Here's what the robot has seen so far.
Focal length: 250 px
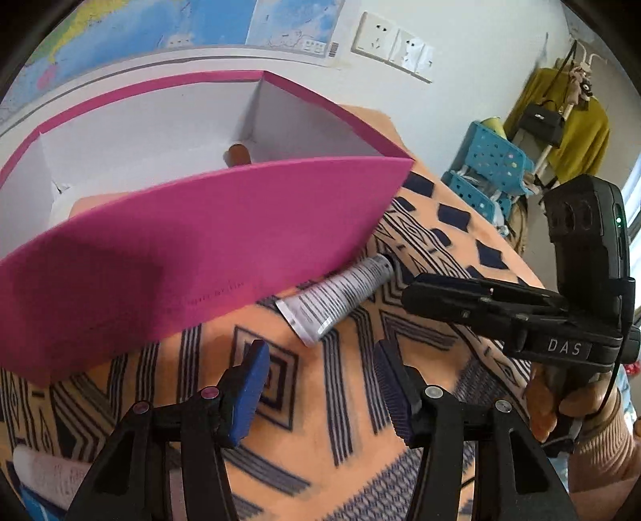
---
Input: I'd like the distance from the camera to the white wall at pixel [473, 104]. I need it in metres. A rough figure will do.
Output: 0.51
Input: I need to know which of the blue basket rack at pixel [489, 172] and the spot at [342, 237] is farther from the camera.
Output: blue basket rack at pixel [489, 172]
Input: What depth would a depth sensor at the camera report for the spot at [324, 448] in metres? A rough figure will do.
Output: 0.12
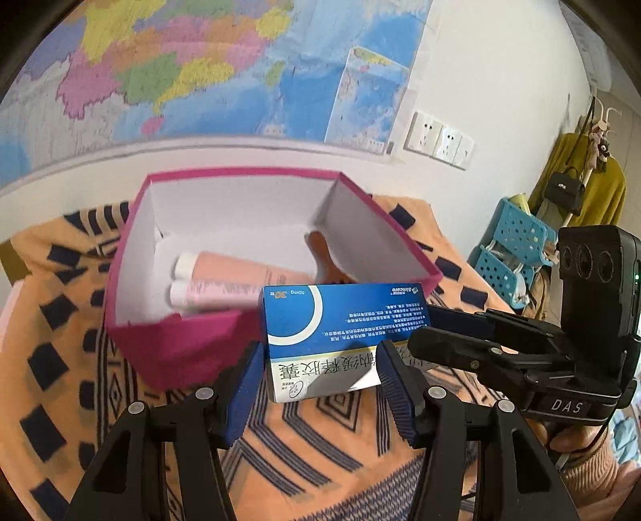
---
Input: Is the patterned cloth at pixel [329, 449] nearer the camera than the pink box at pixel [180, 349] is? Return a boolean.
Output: false
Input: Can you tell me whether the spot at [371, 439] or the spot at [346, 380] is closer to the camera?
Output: spot at [346, 380]
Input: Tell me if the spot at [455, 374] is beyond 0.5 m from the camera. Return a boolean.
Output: false
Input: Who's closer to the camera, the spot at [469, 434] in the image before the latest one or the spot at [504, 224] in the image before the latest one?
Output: spot at [469, 434] in the image before the latest one
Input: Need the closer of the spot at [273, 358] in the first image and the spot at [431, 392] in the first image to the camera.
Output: spot at [431, 392] in the first image
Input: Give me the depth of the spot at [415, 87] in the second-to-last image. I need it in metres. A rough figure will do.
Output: 0.39
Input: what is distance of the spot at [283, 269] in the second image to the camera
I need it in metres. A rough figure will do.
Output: 0.30
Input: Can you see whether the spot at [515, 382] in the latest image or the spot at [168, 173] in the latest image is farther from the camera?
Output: spot at [168, 173] in the latest image
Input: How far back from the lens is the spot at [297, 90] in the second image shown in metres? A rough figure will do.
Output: 0.28
